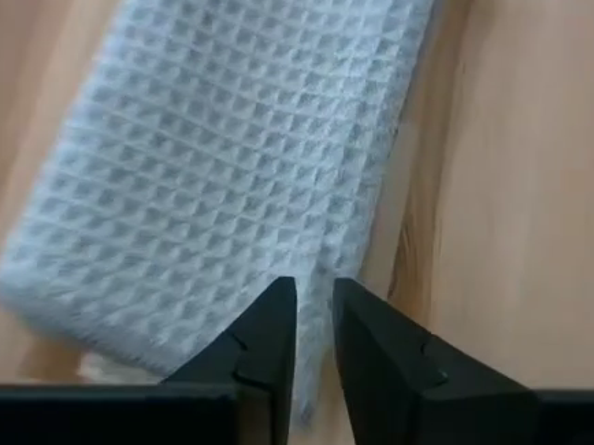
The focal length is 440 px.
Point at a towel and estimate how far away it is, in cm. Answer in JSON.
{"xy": [205, 192], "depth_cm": 13.6}
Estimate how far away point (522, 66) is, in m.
0.165
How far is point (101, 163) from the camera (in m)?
0.129
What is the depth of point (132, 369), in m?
0.129
